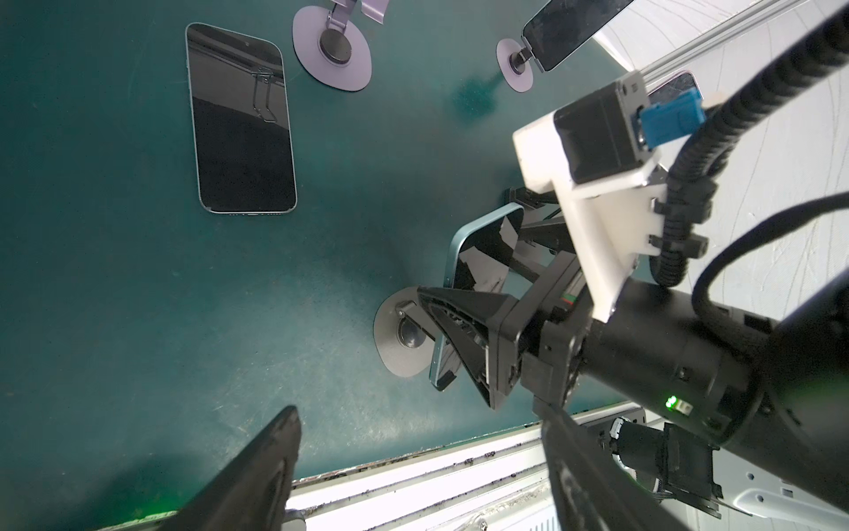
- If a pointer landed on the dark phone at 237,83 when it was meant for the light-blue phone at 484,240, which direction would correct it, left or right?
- Right.
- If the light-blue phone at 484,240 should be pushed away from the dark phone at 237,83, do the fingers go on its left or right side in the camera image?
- Left.
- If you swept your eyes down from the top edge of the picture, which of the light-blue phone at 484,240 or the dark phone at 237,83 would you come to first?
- The dark phone.
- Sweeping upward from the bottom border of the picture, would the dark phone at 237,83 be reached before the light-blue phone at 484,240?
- No.
